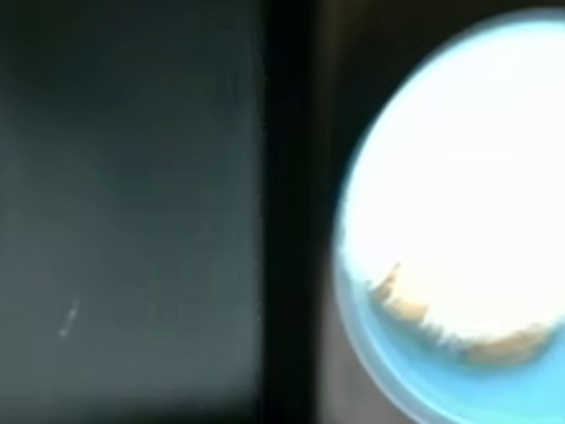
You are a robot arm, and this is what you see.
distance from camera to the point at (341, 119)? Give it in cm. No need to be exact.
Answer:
Around 27 centimeters.
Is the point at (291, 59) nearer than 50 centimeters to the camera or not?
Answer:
yes
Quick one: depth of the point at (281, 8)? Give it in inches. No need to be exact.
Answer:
Maybe 10 inches.
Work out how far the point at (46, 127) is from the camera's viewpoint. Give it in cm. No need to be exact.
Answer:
Depth: 25 centimeters.
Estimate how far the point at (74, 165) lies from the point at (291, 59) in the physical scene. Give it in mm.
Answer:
About 73 millimeters, straight-line.
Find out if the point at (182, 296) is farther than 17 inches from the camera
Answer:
no
